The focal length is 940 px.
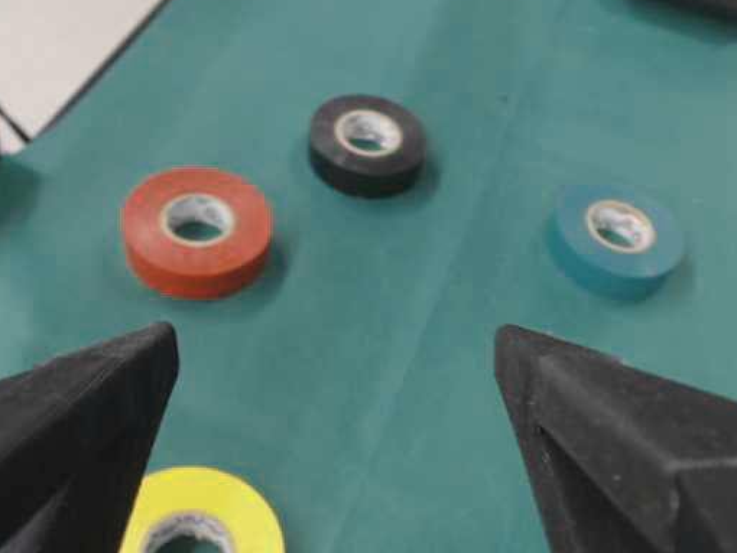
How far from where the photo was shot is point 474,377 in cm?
42.7

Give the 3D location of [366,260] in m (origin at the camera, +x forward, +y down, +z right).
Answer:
(0.463, -0.008, -0.001)

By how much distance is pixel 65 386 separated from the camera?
0.115 metres

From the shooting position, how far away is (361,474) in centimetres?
38.7

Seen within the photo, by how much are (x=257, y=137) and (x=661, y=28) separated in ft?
0.996

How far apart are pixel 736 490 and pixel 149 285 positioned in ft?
1.217

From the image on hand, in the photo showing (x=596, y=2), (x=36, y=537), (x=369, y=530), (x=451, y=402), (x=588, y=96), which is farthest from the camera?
(x=596, y=2)

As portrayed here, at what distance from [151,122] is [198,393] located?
0.575 feet

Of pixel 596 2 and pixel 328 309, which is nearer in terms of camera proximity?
pixel 328 309

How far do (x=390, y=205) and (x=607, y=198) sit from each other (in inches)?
4.53

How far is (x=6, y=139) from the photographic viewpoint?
49.5 centimetres

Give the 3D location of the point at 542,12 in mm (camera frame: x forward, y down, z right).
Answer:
(631, -175, 115)

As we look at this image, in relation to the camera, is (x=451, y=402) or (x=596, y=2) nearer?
(x=451, y=402)

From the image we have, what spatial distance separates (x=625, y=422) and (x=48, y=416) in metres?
0.064

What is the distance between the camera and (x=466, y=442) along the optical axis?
0.404m

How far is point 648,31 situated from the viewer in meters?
0.637

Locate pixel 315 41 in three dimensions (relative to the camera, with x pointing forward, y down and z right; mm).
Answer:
(573, -143, -32)

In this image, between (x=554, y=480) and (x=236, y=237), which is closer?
(x=554, y=480)

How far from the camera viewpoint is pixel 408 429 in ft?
1.326

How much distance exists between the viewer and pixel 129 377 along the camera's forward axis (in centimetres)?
12.8

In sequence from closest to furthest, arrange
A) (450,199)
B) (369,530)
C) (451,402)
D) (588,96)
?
(369,530)
(451,402)
(450,199)
(588,96)

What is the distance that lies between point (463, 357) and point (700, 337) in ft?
0.407

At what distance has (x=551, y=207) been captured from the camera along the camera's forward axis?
0.509 m
